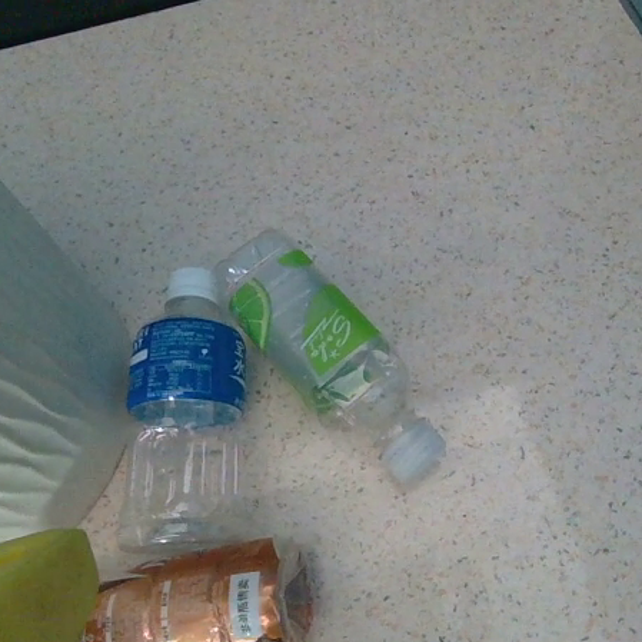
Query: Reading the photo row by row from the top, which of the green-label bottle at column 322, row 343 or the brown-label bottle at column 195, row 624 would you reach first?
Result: The green-label bottle.
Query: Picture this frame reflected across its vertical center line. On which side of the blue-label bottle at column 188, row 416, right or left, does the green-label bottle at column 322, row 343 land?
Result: Left.
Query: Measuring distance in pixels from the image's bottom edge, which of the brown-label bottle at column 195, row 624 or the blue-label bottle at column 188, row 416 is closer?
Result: The brown-label bottle.
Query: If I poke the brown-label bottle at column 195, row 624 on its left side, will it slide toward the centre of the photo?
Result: Yes.
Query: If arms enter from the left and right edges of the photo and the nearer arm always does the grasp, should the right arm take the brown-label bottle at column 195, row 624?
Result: No.
